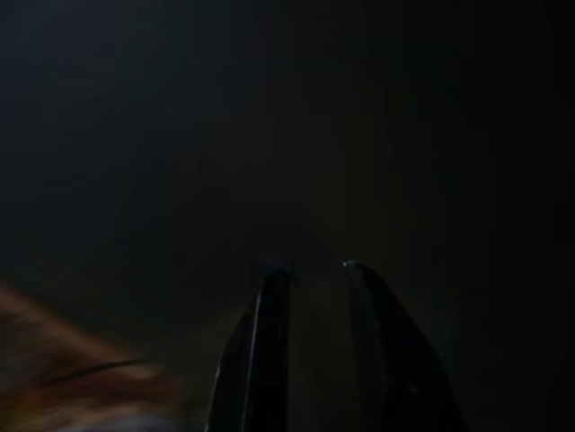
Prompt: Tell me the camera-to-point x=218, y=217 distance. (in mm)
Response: 106 millimeters

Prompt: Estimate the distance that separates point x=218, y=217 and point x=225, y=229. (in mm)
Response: 4 millimeters

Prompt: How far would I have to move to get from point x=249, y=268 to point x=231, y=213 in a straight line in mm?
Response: 17 millimeters

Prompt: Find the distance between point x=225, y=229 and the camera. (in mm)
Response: 106 millimeters

